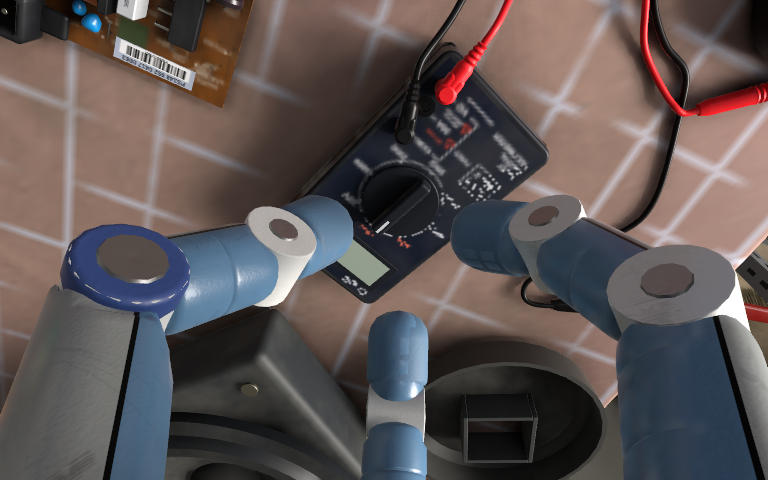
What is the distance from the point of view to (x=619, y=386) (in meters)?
0.070

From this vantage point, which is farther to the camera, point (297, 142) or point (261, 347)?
point (261, 347)

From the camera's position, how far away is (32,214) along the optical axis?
0.912 feet

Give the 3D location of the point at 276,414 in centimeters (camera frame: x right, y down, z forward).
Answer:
(-6.5, 10.5, 29.0)

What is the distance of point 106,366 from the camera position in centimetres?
6.0

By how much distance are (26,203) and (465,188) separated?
246mm

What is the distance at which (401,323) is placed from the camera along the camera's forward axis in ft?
0.459

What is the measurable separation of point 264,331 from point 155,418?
0.227m

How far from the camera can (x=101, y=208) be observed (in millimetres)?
274

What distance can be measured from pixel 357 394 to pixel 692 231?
23.4 cm

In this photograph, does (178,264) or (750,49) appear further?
(750,49)

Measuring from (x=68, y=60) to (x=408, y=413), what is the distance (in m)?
0.229

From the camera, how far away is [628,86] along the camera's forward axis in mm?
225

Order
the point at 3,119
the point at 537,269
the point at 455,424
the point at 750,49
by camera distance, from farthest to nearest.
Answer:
the point at 455,424
the point at 3,119
the point at 750,49
the point at 537,269

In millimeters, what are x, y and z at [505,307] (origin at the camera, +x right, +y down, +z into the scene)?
(75, 41, 297)

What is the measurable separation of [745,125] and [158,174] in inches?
11.71

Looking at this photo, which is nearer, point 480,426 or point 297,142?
point 297,142

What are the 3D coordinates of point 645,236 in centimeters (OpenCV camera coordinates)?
(14.4, -0.2, 26.6)

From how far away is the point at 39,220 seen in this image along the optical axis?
0.280 meters

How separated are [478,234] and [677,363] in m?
0.058

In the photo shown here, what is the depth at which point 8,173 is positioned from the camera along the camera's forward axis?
26.5cm

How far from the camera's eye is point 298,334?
31.7 cm

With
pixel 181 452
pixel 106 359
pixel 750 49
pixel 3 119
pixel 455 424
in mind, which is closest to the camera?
pixel 106 359
